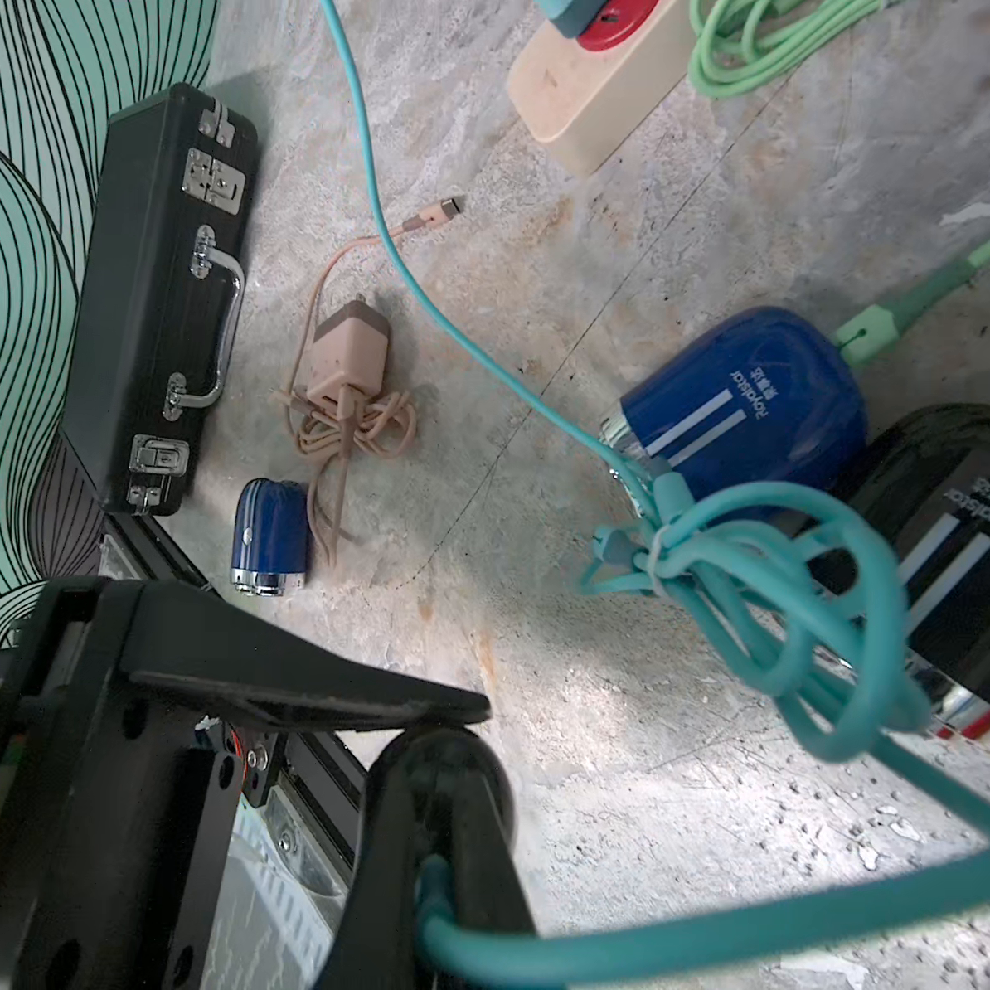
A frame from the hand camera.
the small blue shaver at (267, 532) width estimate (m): 0.049
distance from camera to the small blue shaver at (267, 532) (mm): 343
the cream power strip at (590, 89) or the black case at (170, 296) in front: cream power strip
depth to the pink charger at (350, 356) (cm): 29.6
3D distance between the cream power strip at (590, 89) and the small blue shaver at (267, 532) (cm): 26.6
